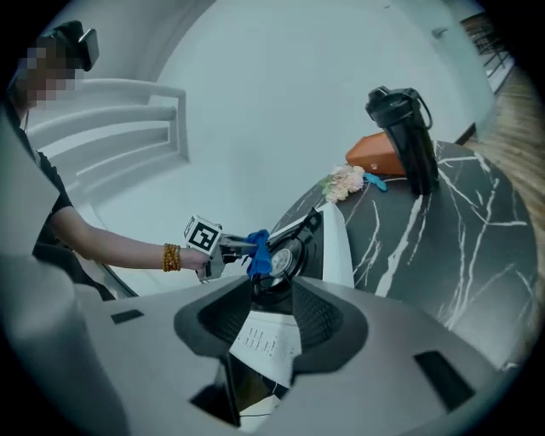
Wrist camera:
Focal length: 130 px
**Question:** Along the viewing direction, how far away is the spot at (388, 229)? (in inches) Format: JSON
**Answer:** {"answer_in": 7.9}

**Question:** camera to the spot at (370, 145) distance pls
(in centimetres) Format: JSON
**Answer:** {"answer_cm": 33.8}

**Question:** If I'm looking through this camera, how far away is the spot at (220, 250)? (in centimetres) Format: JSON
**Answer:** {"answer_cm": 28.5}

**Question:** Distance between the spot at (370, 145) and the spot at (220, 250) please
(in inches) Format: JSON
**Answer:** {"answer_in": 21.9}

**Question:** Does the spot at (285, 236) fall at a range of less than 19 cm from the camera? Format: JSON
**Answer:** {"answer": false}

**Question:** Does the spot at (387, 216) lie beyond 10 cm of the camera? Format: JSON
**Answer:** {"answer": true}

